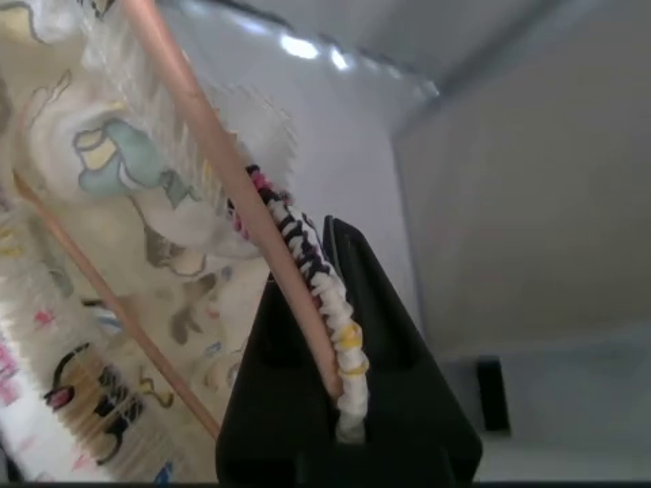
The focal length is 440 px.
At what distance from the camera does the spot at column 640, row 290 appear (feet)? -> Depth: 3.2 ft.
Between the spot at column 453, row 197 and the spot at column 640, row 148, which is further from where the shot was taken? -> Looks like the spot at column 453, row 197.
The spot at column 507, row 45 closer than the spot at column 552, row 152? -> No.
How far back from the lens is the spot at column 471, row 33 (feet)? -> I'd estimate 5.1 ft.
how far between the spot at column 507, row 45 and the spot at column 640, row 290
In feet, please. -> It comes to 3.2 ft.
